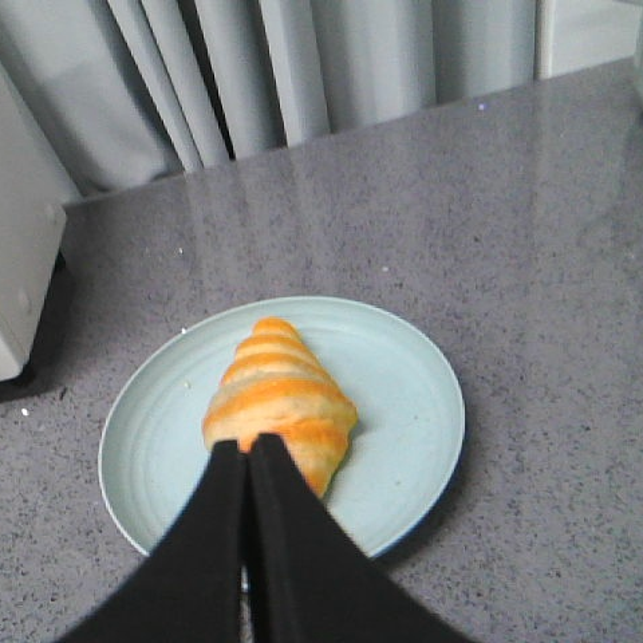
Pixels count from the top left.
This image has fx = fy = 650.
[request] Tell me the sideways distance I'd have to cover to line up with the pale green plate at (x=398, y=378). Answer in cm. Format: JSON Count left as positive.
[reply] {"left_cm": -8.9}
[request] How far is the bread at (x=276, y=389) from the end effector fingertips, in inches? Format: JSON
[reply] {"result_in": 8.7}
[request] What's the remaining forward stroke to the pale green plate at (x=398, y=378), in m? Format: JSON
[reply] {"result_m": 0.247}
